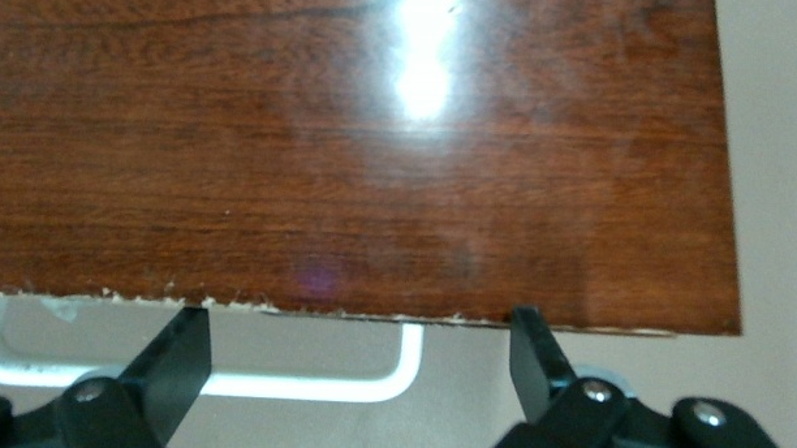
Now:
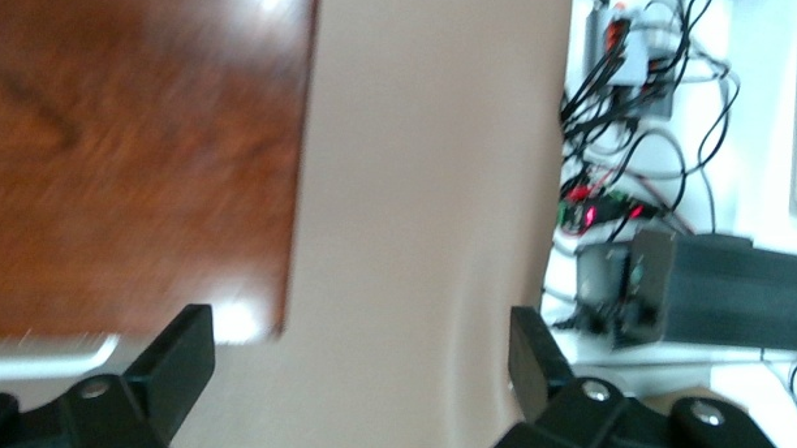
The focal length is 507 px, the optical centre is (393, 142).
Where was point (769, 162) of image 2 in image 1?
out of view
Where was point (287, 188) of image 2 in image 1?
[707, 68]
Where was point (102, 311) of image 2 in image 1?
[446, 272]
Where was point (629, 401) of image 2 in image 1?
on the gripper
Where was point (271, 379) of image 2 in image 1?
out of view
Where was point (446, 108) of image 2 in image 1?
[743, 77]
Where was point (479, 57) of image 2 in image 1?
[776, 10]
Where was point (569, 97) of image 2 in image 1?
out of view
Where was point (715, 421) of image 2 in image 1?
on the gripper
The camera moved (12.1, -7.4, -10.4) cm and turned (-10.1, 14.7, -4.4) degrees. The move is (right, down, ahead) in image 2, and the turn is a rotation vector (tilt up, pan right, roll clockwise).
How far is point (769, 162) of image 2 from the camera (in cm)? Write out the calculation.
Same point in image 1: out of view, so can't triangulate
Depth ≈ 71.3 cm
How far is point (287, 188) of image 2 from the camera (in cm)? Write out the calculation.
Same point in image 1: (707, 68)
Lens distortion: small
With the camera's turn undone = (707, 68) rotated by (10.1, -14.7, 4.4) degrees = (564, 5)
Shift in x = 564 − 287 = 277 px
Pixels from centre = 564 − 393 = 171 px
Depth = (focal length × move right − pixels from centre × move ahead) / shift = (507 × 12.1 − 171 × (-10.4)) / 277 = (6134.7 − (-1778.4)) / 277 = 7913.1 / 277 = 28.6 cm
